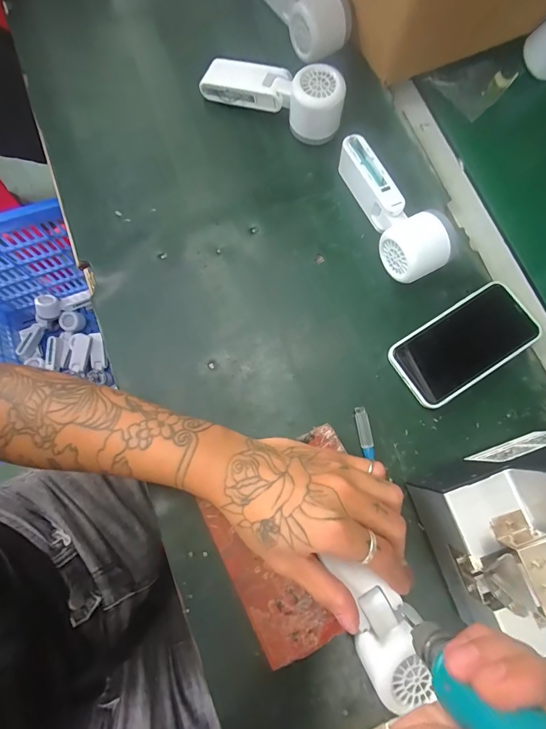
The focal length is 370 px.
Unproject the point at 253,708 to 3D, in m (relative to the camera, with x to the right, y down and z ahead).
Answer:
(-0.016, 0.291, 0.312)

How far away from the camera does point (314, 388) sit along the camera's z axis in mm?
371

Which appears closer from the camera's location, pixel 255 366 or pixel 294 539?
pixel 294 539

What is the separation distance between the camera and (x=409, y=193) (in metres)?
0.43

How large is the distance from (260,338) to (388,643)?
0.27m

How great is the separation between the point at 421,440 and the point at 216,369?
0.21 meters

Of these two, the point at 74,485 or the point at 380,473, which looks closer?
the point at 380,473

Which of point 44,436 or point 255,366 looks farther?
point 255,366

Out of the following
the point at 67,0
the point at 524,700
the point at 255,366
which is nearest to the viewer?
the point at 524,700

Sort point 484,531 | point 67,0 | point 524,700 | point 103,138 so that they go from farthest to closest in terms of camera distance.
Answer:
point 67,0 → point 103,138 → point 484,531 → point 524,700

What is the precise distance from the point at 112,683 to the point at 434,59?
77.7 cm

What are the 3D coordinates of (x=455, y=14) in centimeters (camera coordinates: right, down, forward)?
(18.9, -36.3, 38.2)

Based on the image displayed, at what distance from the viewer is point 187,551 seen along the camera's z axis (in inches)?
12.98

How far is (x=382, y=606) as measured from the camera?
0.27 m

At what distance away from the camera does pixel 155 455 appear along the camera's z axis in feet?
0.89

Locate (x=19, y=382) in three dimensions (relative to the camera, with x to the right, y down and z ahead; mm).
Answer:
(-201, 14, 292)

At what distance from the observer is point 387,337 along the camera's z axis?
1.259 feet

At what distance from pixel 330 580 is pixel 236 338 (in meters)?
0.23

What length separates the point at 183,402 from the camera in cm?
35.4

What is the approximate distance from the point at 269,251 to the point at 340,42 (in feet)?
0.92

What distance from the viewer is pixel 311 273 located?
15.76 inches

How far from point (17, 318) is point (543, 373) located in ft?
4.11

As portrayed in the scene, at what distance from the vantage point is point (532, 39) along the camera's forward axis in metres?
0.45
